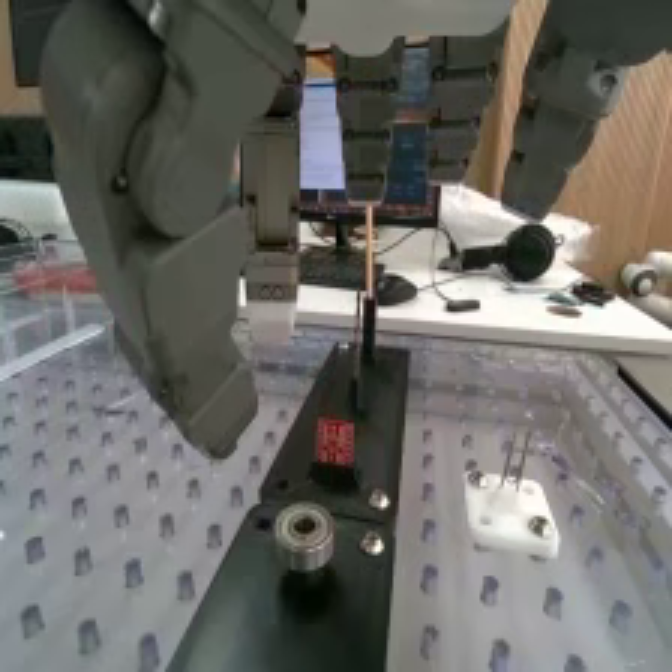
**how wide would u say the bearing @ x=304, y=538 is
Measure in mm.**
20

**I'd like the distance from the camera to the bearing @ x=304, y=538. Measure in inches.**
6.1

